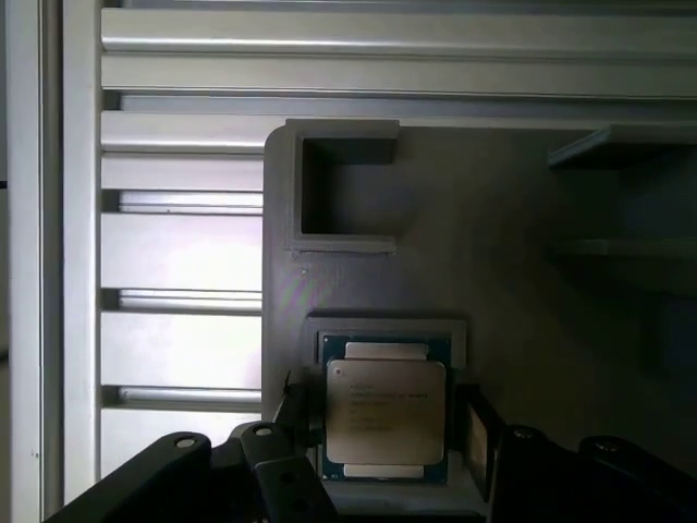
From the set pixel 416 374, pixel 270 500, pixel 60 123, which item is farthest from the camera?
pixel 60 123

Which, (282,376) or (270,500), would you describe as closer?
(270,500)

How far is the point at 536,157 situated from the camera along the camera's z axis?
160 millimetres

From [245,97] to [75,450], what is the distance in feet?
0.52

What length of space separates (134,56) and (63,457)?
0.544 ft

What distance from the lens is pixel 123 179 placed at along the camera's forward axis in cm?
17.0

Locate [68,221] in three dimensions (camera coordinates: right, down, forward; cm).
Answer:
(-11.3, -1.8, 17.1)

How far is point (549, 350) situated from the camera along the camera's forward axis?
0.536 ft

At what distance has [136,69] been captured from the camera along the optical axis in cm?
16.8

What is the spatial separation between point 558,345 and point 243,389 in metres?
0.12

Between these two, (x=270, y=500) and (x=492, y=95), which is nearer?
(x=270, y=500)

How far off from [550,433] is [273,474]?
0.12 metres

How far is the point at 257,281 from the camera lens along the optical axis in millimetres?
171

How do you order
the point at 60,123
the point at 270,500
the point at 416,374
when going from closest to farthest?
the point at 270,500
the point at 416,374
the point at 60,123

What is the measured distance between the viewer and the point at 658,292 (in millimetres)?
158

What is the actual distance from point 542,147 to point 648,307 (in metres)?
0.07

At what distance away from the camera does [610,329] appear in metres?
0.16

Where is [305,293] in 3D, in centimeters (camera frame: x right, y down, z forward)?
(-1.7, 1.0, 16.3)

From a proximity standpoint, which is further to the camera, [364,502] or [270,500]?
[364,502]

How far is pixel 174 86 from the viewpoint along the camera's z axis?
16.9 cm

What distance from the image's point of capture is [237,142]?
0.554ft

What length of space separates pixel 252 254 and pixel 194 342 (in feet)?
0.14

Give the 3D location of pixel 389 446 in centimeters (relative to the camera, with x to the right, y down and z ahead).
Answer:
(1.4, 6.3, 15.1)
